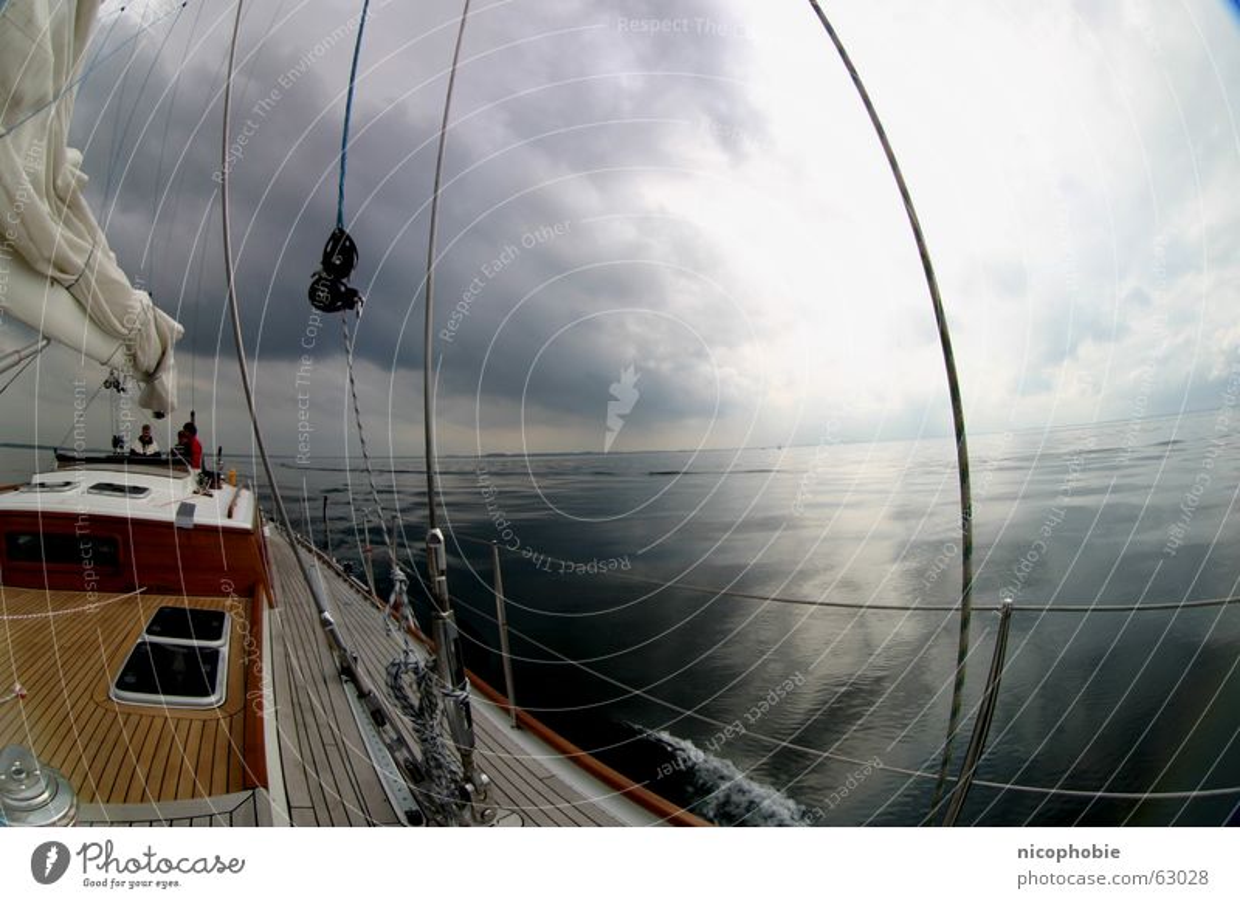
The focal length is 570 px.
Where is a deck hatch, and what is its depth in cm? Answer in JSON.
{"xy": [177, 660], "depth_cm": 258.2}
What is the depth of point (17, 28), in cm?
213.0
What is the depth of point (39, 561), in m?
2.895
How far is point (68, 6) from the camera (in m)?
2.212
